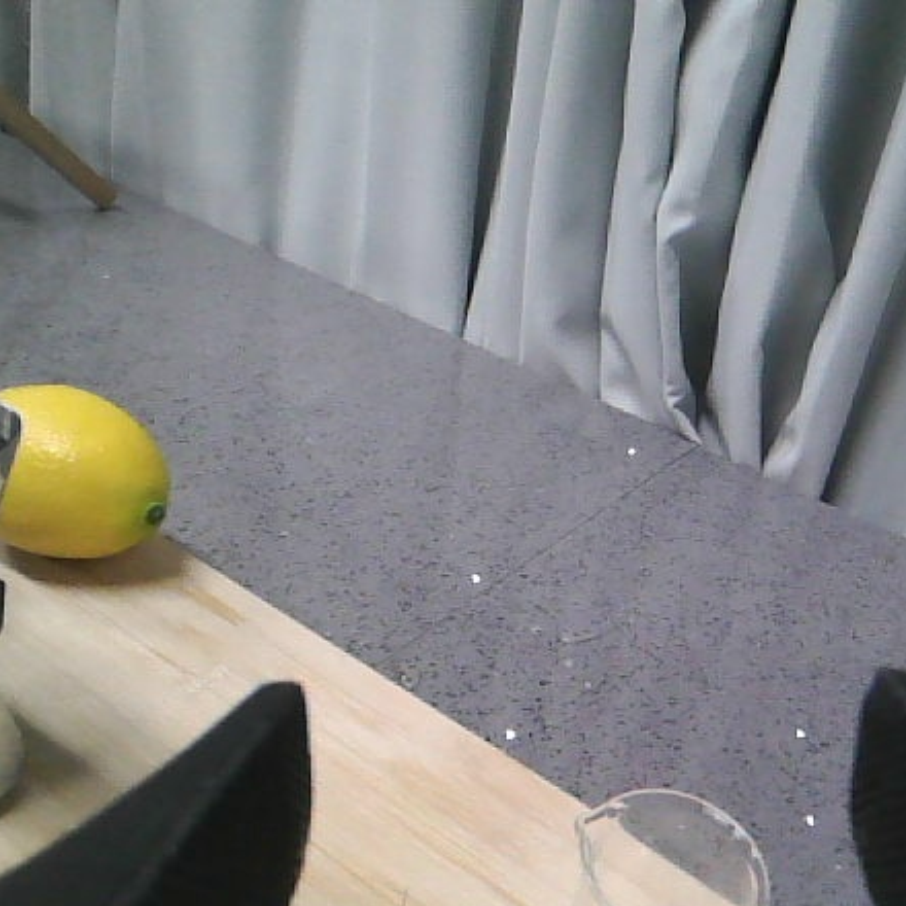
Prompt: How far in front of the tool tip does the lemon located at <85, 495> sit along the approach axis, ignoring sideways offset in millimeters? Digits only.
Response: 251

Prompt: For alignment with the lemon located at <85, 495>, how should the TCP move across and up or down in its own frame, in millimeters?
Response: left 186, then down 68

